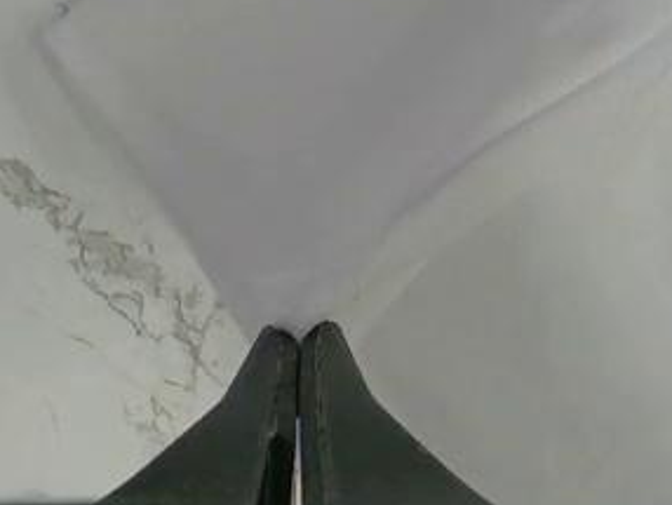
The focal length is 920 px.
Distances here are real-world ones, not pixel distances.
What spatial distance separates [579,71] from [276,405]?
17.0 cm

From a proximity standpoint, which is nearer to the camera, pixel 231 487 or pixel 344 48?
pixel 231 487

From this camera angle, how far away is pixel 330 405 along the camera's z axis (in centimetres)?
10.7

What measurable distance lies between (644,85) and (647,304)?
0.201 ft

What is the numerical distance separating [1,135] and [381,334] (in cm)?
11.8

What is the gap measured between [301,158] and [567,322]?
0.289 feet

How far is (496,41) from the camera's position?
24.2 cm

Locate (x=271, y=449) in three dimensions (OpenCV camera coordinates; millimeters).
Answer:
(-7, 20, 94)

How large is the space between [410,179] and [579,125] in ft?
0.157

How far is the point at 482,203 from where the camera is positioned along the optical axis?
0.254m

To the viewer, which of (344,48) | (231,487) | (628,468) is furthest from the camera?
(628,468)

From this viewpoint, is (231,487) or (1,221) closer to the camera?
(231,487)

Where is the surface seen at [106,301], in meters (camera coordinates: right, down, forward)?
(-0.064, 0.014, 0.258)

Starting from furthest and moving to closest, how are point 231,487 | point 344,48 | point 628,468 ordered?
point 628,468 > point 344,48 > point 231,487

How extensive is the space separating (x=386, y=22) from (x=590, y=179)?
0.232 feet

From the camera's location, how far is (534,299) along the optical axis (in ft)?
0.856

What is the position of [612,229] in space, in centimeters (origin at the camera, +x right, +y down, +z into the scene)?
(7.6, -0.7, 25.7)

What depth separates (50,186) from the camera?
0.250 m

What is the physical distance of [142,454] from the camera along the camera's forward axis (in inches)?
10.53

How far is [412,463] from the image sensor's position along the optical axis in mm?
90

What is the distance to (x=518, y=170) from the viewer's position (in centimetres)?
25.2

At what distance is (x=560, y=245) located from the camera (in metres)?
0.258

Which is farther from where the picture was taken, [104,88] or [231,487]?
[104,88]
